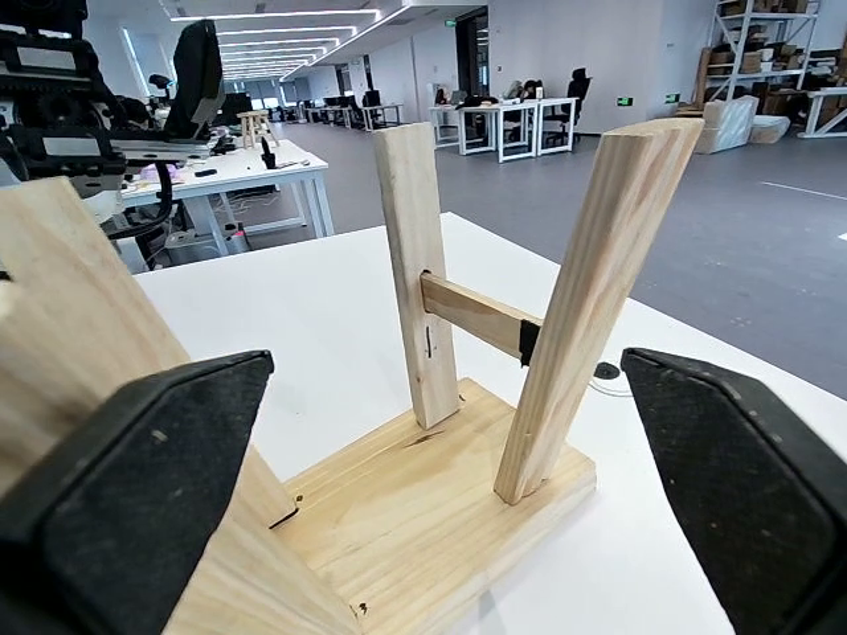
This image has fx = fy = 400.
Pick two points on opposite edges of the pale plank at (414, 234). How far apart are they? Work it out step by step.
Real span ≈ 20.5 cm
Edges: (402, 127), (436, 424)
Apparent span = √((436 − 402)² + (424 − 127)²) = 299 px
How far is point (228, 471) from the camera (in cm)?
8.2
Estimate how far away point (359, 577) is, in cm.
22.2
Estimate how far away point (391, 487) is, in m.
0.27
